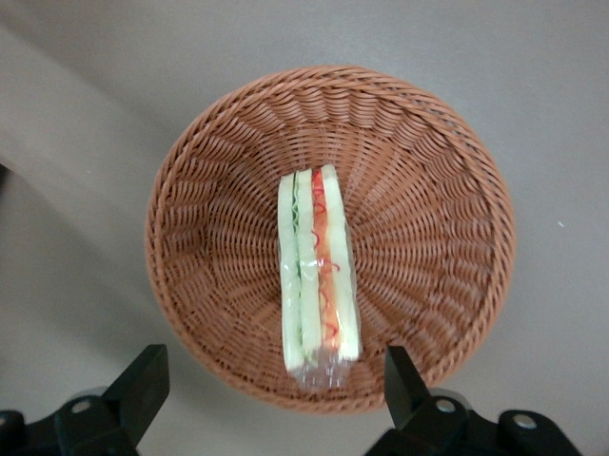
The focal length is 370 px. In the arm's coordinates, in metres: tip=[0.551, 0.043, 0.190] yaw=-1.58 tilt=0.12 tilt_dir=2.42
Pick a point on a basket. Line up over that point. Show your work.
Basket: pixel (428, 219)
Going straight down, the gripper lands at: (300, 271)
Offset right in the picture ~ 0.106 m
Offset up in the picture ~ 0.021 m
Picture right, in the arm's axes = (cos(yaw), sin(yaw)) = (cos(-1.58), sin(-1.58)) = (-0.009, -1.000)
Picture up, in the arm's axes = (-sin(yaw), cos(yaw)) = (1.000, -0.009)
Move = offset right * picture right + offset up * picture up = 0.106 * (-0.009, -1.000) + 0.021 * (1.000, -0.009) = (0.020, -0.106) m
New position = tip + move = (0.551, 0.043) + (0.020, -0.106) = (0.571, -0.063) m
Distance to move = sqrt(0.020**2 + (-0.106)**2) = 0.108 m
Lined up before moving (within 0.02 m)? 0.108 >= 0.02, so no
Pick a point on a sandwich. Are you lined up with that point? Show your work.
Sandwich: pixel (320, 270)
Going straight down, the gripper lands at: (300, 271)
Offset right in the picture ~ 0.015 m
Offset up in the picture ~ 0.002 m
Picture right, in the arm's axes = (cos(yaw), sin(yaw)) = (cos(-1.58), sin(-1.58)) = (-0.009, -1.000)
Picture up, in the arm's axes = (-sin(yaw), cos(yaw)) = (1.000, -0.009)
Move = offset right * picture right + offset up * picture up = 0.015 * (-0.009, -1.000) + 0.002 * (1.000, -0.009) = (0.002, -0.015) m
New position = tip + move = (0.551, 0.043) + (0.002, -0.015) = (0.553, 0.028) m
Distance to move = sqrt(0.002**2 + (-0.015)**2) = 0.015 m
Lined up (within 0.02 m)? 0.015 < 0.02, so yes
